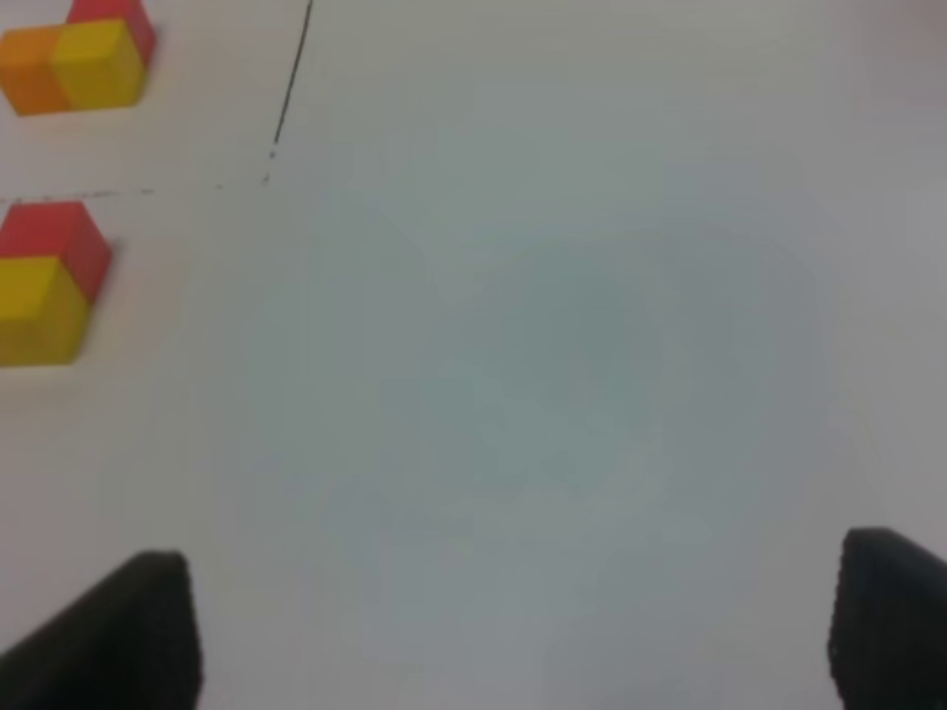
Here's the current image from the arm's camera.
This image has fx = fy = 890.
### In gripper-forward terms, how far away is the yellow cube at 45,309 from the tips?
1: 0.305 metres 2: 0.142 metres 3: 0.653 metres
1

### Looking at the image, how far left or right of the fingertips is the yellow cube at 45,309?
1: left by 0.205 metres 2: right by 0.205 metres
1

